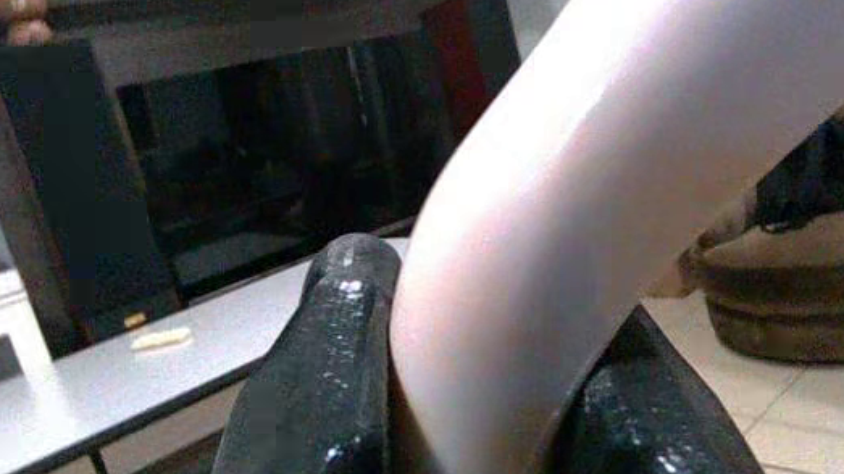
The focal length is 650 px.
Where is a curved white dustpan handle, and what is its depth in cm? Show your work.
Position in the image: (539, 244)
Opposite edges: (543, 42), (725, 201)
Span in pixels = √((725 - 543)² + (201 - 42)²) = 242 px
Physical span ≈ 2.3 cm
Depth = focal length × physical span / span in pixels = 650 × 2.3 / 242 = 6.2 cm
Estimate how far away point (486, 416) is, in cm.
6.3
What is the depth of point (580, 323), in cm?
6.0
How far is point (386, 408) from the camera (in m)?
0.06
